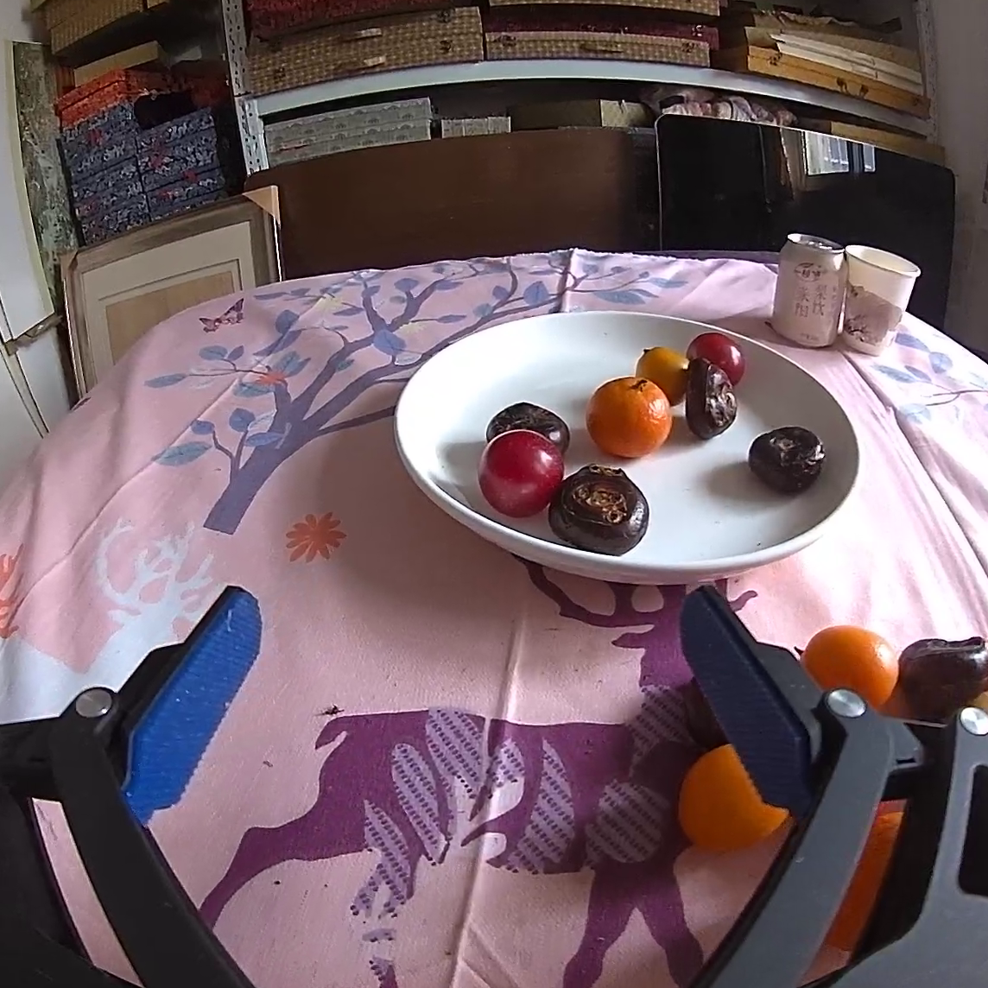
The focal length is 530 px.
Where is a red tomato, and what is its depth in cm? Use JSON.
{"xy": [522, 468], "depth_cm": 22.7}
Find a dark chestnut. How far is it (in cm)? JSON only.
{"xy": [598, 511], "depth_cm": 21.3}
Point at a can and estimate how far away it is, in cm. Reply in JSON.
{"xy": [810, 293], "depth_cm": 36.4}
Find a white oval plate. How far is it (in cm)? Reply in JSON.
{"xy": [714, 519], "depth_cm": 23.1}
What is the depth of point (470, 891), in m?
0.119
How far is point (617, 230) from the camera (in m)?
1.106
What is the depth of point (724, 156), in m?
0.941
